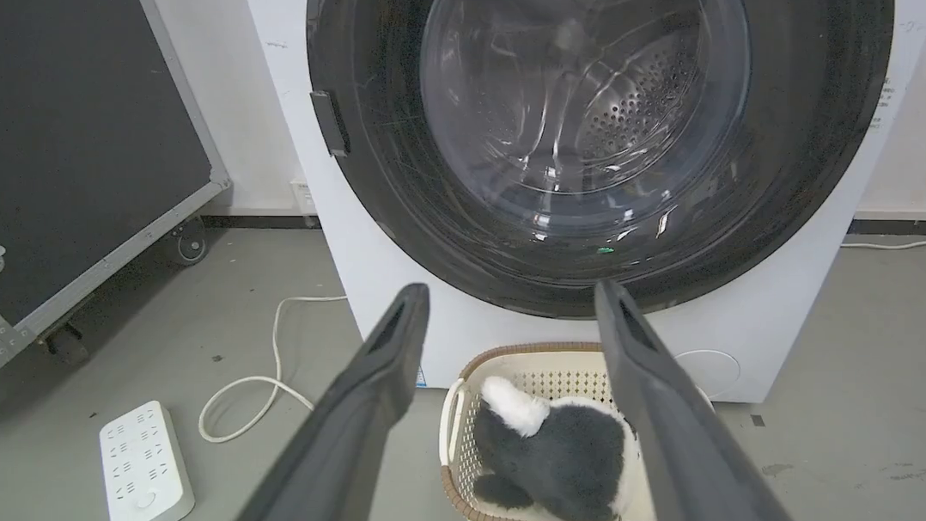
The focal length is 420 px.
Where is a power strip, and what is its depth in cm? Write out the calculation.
Pixel: (150, 499)
Endpoints: (106, 487), (183, 465)
Size in pixels = √((183 - 106)² + (487 - 465)²) = 80 px
Actual size ≈ 10.9 cm
Depth = focal length × actual size / size in pixels = 420 × 10.9 / 80 = 57.2 cm
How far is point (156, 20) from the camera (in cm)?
86.3
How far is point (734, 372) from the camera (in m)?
0.59
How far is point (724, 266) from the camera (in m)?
0.43
